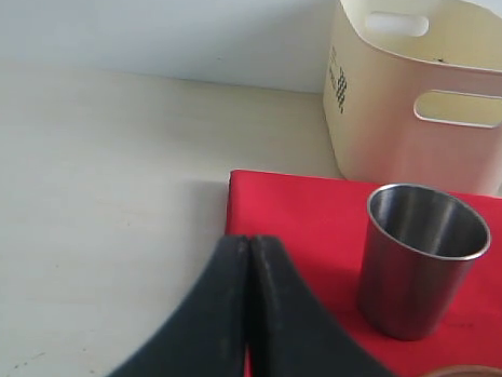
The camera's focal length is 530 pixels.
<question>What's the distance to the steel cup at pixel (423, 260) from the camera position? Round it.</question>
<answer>~31 cm</answer>
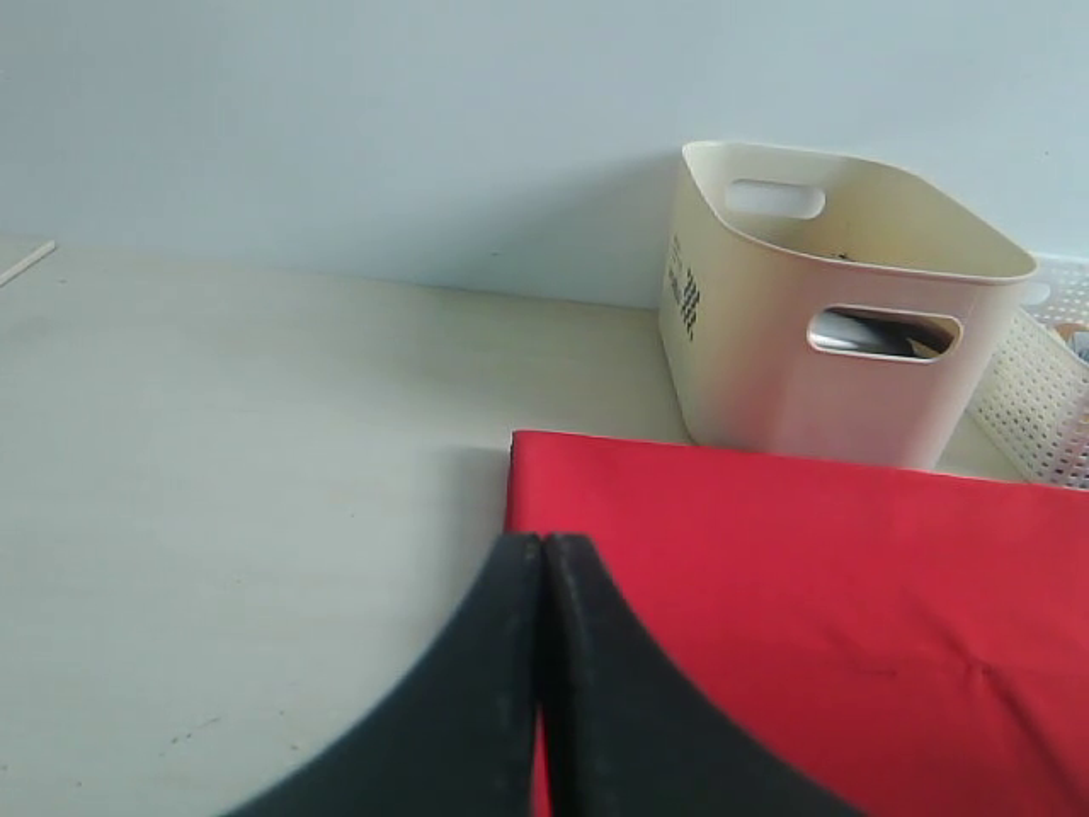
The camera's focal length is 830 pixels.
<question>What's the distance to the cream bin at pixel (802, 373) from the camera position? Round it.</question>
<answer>~46 cm</answer>
